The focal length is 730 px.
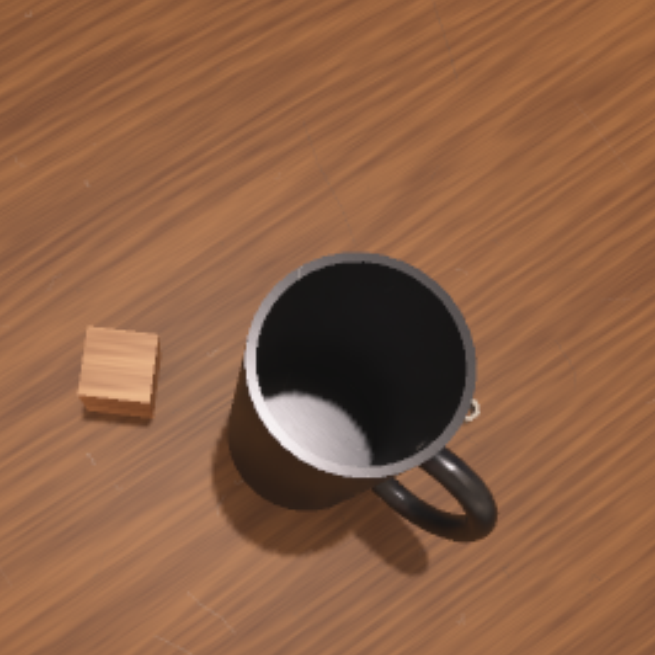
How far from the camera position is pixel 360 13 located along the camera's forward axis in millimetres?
388

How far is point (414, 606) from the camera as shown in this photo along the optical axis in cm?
29.7

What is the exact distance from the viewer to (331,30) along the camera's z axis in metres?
0.382

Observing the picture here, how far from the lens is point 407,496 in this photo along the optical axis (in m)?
0.282
